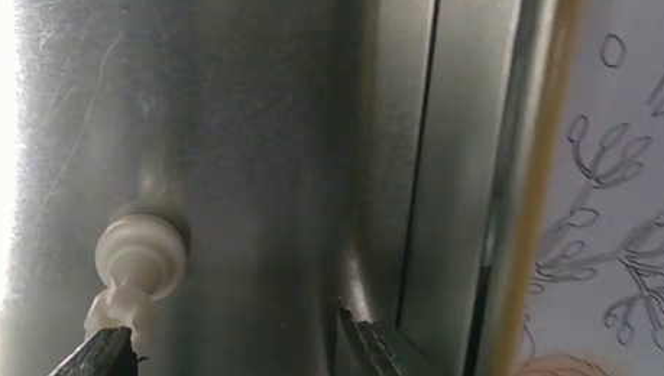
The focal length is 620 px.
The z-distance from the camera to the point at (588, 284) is 14.3 cm.
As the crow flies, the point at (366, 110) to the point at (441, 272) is 3.9 cm.
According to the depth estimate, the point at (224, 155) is 11.7 cm from the camera.
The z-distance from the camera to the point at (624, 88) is 12.5 cm.
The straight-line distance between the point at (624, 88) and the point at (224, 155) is 7.7 cm.
